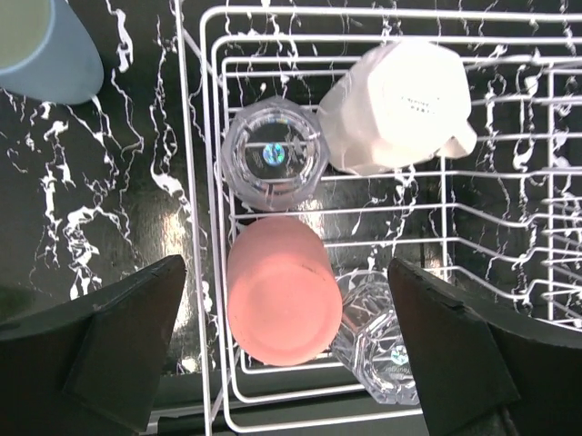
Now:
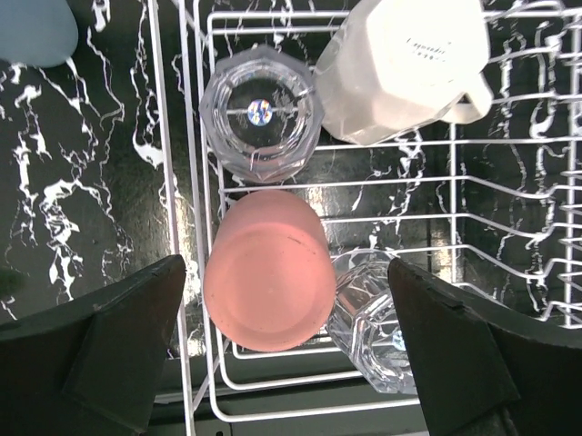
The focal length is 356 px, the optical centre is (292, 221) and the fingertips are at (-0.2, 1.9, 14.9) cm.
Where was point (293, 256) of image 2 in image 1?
[305, 282]
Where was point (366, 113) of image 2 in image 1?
[366, 153]
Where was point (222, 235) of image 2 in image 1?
[237, 260]
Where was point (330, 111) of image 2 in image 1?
[332, 146]
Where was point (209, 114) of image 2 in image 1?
[229, 155]
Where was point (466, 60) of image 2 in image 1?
[452, 113]
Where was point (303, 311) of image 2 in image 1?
[313, 329]
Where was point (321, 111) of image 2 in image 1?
[327, 152]
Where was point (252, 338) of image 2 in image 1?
[270, 353]
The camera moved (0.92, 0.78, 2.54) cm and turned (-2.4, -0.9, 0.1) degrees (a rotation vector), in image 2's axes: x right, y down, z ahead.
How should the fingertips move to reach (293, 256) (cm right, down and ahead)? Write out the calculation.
In image 1: (305, 282)
Lens distortion: small
Corrected for the turn = (305, 282) rotated by (2.4, 0.9, -0.1) degrees = (311, 267)
Shift in x = 311 - 293 = 18 px
Pixels from centre = 311 - 292 = 19 px
Depth = (focal length * move right - pixels from centre * move ahead) / shift = (356 * 0.92 - 19 * 2.54) / 18 = (327.52 - 48.26) / 18 = 279.26 / 18 = 15.5 cm
Right of the camera = (x - centre x) * depth / focal length = (293 - 292) * 15.5 / 356 = 0.0 cm
Down from the camera = (y - centre y) * depth / focal length = (256 - 221) * 15.5 / 356 = 1.5 cm
Offset = (right, down, depth) - fingertips = (0.0, 1.5, 15.5) - (-0.2, 1.9, 14.9) = (0.2, -0.4, 0.6) cm
Between the fingers? maybe
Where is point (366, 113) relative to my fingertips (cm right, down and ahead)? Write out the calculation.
In image 1: (366, 153)
Lens distortion: small
Corrected for the turn = (366, 153) rotated by (2.4, 0.9, -0.1) degrees = (372, 137)
Shift in y = 137 - 113 = 24 px
Pixels from centre = 137 - 221 = -84 px
Depth = (focal length * move down - pixels from centre * move ahead) / shift = (356 * 0.78 - (-84) * 2.54) / 24 = (277.68 - (-213.36)) / 24 = 491.04 / 24 = 20.5 cm
Right of the camera = (x - centre x) * depth / focal length = (366 - 292) * 20.5 / 356 = 4.3 cm
Down from the camera = (y - centre y) * depth / focal length = (113 - 221) * 20.5 / 356 = -6.2 cm
Offset = (right, down, depth) - fingertips = (4.3, -6.2, 20.5) - (-0.2, 1.9, 14.9) = (4.5, -8.1, 5.6) cm
Between the fingers? no
